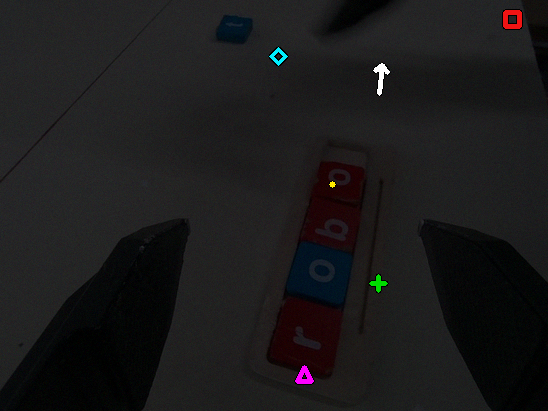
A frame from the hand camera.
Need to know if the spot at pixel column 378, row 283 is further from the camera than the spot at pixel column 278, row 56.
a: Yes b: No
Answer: b
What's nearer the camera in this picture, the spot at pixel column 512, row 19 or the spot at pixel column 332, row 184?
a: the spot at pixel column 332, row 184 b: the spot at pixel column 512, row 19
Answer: a
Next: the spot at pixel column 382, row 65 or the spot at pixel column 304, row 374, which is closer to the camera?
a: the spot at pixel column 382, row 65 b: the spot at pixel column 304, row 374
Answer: b
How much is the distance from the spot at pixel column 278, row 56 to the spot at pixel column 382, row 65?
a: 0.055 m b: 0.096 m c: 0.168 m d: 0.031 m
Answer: b
